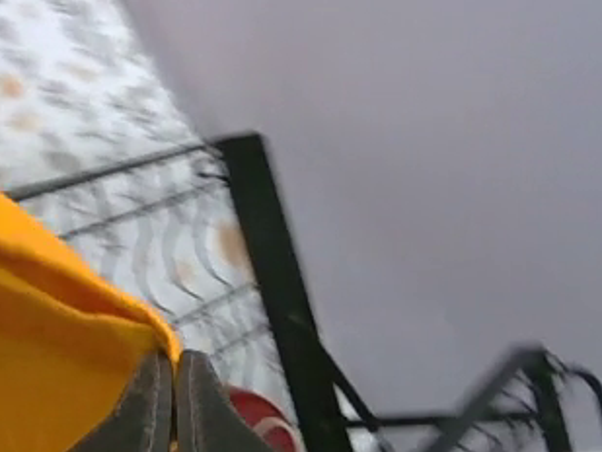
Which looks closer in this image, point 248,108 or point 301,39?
point 301,39

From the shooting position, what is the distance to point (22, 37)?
21.58 inches

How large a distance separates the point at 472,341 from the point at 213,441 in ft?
1.963

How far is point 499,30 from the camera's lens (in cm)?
53.7

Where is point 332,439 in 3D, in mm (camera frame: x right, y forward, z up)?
(26, 653, -181)

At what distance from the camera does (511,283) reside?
626 mm

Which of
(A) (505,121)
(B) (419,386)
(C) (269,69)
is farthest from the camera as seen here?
(B) (419,386)

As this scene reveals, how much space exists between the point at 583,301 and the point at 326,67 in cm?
26.1

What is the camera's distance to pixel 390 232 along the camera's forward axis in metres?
0.653

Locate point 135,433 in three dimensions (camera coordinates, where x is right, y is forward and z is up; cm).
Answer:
(-2.1, 9.5, -2.7)

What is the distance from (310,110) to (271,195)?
75mm

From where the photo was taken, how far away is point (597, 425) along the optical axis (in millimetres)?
627

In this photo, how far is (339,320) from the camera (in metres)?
0.724

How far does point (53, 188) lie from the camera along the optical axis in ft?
1.754

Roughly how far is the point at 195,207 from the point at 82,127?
0.385 ft

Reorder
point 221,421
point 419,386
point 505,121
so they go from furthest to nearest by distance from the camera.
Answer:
point 419,386 > point 505,121 > point 221,421

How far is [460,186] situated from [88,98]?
0.956 ft

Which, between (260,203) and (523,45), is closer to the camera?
(523,45)

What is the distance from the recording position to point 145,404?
0.107 m

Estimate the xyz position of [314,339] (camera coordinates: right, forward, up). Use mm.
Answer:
(10, 635, -94)

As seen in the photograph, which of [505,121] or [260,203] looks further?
[260,203]

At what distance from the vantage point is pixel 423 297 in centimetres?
66.9

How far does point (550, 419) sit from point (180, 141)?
0.355 meters
